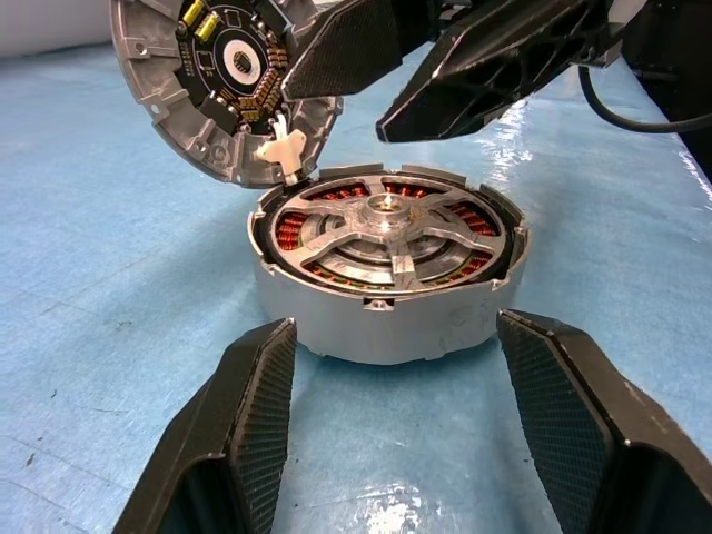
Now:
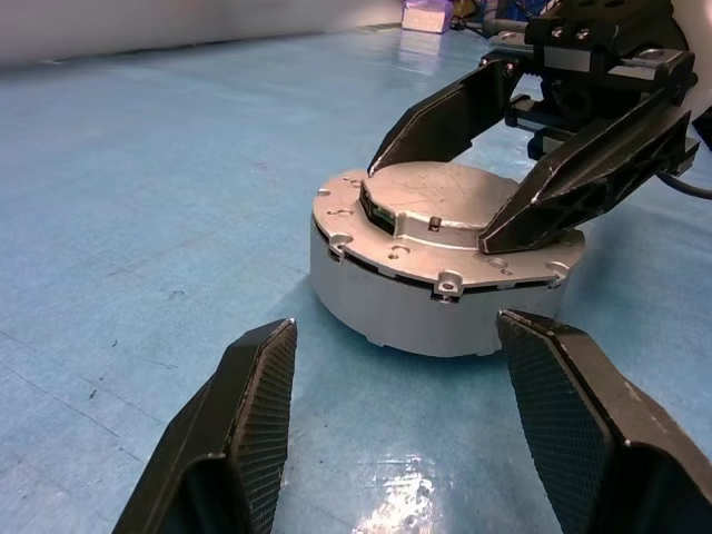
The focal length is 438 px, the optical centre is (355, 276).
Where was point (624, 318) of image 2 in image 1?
[599, 301]
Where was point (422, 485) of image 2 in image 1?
[407, 518]
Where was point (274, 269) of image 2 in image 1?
[230, 285]
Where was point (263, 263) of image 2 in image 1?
[217, 279]
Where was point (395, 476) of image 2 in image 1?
[378, 512]
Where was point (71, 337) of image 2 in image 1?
[2, 392]
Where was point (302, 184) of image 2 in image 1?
hidden
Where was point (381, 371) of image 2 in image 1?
[353, 390]
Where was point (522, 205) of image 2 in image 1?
moved
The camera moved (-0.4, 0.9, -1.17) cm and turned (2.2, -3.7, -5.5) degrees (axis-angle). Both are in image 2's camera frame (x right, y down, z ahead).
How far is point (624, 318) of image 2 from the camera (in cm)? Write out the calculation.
Same point in image 1: (599, 301)
Lens distortion: small
With the camera's turn undone = (599, 301) rotated by (-2.2, 3.7, 5.5) degrees = (634, 345)
Disparity in y = 345 - 318 = 27 px
Pixels from centre = 345 - 276 = 69 px
Depth = (focal length * move down - pixels from centre * move ahead) / disparity = (438 * 0.9 - 69 * (-1.17)) / 27 = (394.2 - (-80.73)) / 27 = 474.93 / 27 = 17.6 cm
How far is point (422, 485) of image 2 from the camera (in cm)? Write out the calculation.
Same point in image 1: (407, 518)
Lens distortion: small
With the camera's turn undone = (407, 518) rotated by (-2.2, 3.7, 5.5) degrees = (412, 548)
Disparity in y = 548 - 485 = 63 px
Pixels from centre = 548 - 276 = 272 px
Depth = (focal length * move down - pixels from centre * move ahead) / disparity = (438 * 0.9 - 272 * (-1.17)) / 63 = (394.2 - (-318.24)) / 63 = 712.44 / 63 = 11.3 cm
